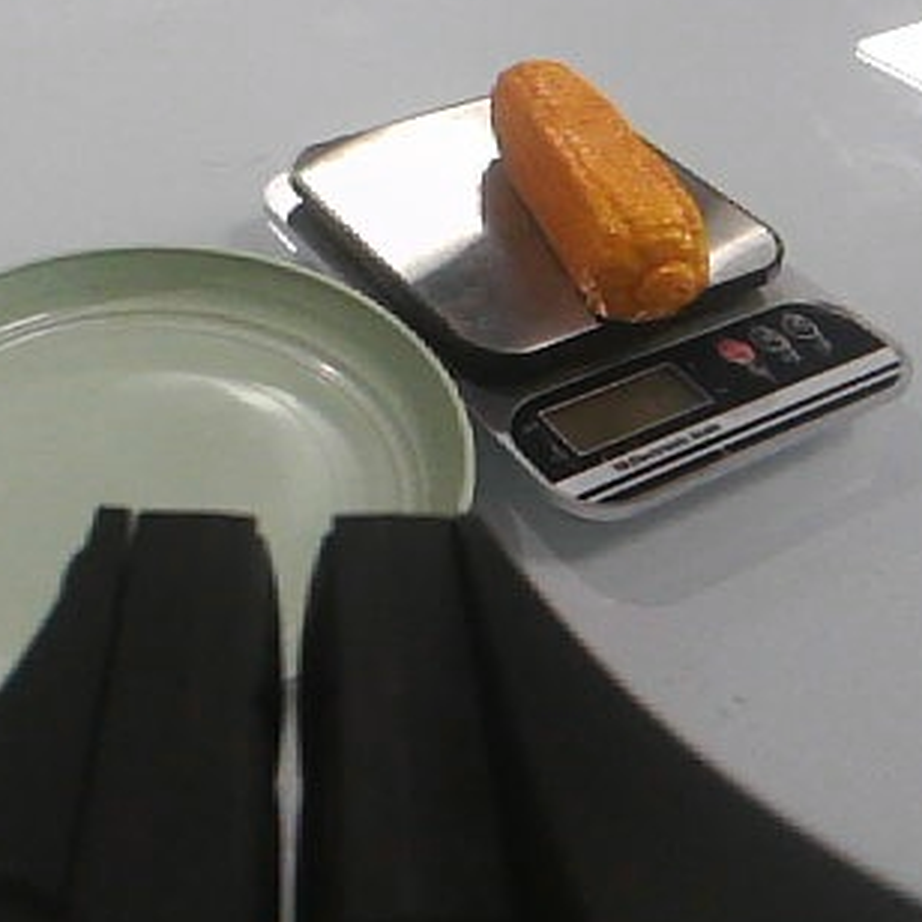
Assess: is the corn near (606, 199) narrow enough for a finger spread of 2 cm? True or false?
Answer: false
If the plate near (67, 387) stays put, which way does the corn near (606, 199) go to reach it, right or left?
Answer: left
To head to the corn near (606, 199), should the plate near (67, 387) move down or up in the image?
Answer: up
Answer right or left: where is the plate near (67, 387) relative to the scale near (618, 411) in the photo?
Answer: left
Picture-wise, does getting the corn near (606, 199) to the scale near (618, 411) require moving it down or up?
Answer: down
